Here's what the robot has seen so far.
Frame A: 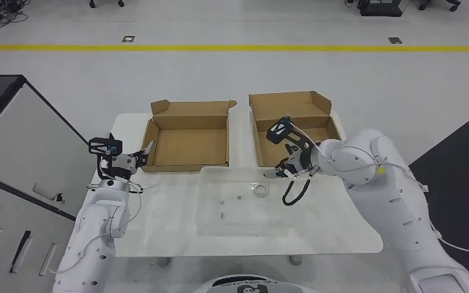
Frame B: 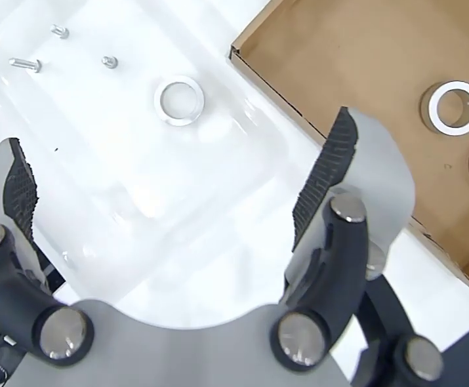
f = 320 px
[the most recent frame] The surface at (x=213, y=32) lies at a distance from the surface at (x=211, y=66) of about 3.5 centimeters.
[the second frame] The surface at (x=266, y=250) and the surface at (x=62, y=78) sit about 28.0 centimeters from each other.
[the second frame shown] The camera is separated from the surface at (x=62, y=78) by 29.3 centimeters.
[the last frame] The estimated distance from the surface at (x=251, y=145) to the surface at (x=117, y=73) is 15.7 centimeters.
